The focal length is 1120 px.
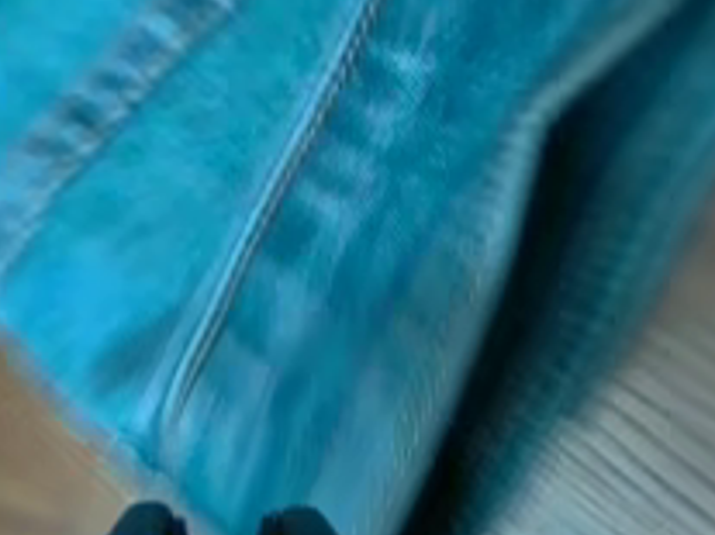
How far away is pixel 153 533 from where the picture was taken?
0.087m

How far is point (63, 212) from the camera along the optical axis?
0.268 metres

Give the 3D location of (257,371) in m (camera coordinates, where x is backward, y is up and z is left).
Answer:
(-0.255, -0.023, 0.023)

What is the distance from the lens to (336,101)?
0.235 metres

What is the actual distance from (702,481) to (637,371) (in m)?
0.024

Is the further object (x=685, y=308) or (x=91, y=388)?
(x=91, y=388)

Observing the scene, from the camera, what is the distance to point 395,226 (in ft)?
0.776

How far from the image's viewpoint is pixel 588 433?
23.6 cm

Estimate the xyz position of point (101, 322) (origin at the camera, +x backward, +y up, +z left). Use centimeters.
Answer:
(-26.9, -1.3, 6.2)

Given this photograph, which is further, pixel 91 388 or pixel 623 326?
pixel 91 388

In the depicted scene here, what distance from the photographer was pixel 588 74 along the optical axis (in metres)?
0.215

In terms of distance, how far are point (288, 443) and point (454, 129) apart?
8.1 cm

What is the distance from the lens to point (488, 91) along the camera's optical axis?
0.730ft

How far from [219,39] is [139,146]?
0.108ft

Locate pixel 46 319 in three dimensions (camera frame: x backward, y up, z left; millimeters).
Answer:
(-278, -13, 78)

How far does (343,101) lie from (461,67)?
26 mm

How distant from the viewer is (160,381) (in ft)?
0.867

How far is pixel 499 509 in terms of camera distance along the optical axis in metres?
0.247

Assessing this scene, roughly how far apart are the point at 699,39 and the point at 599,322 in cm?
5.8

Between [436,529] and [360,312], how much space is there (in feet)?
0.165
